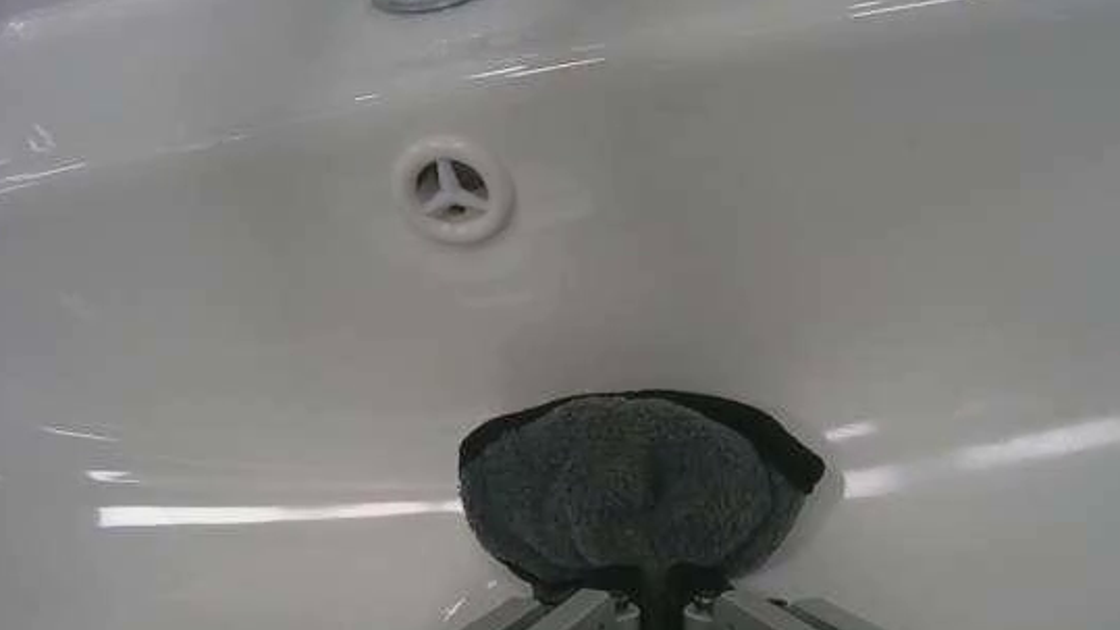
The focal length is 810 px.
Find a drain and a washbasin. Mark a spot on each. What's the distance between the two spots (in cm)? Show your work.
Drain: pixel (451, 190), depth ≈ 18.3 cm
Washbasin: pixel (904, 171), depth ≈ 17.6 cm
Difference across the image ≈ 10.0 cm
Depth difference = 18.3 − 17.6 = 0.7 cm
Straight-line distance = √(difference across the image² + depth difference²) = √(10.0² + 0.7²) = 10.0 cm
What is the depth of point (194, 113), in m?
0.198
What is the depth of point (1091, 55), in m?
0.162
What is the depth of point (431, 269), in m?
0.201
